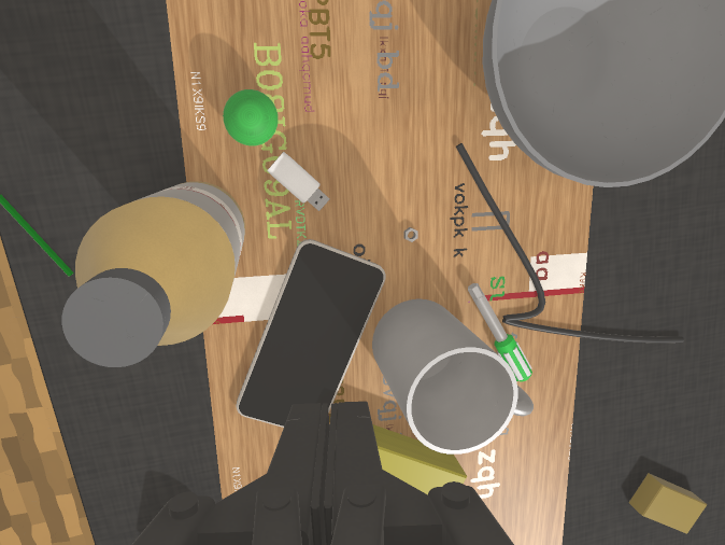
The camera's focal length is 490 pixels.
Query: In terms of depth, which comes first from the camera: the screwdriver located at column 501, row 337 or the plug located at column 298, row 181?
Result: Should be the plug.
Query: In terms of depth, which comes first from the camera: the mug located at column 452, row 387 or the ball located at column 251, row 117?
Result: Should be the ball.
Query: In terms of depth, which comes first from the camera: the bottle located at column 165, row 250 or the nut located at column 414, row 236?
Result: Should be the bottle.
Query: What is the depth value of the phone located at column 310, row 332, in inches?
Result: That's 14.8 inches.
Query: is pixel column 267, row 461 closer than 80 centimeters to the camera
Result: Yes.
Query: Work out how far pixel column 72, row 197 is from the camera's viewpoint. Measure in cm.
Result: 33.0 centimeters from the camera.
